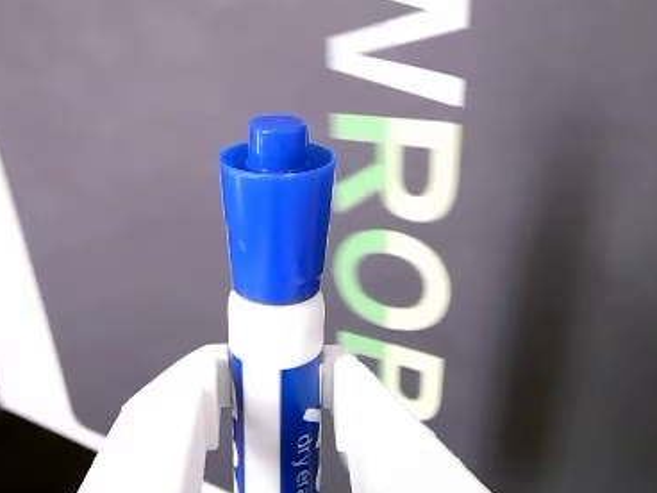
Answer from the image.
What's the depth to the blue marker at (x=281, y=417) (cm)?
It's 12.3 cm away.
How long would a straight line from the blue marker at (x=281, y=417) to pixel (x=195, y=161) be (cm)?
Estimated: 12.6 cm.
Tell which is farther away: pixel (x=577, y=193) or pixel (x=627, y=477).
pixel (x=627, y=477)
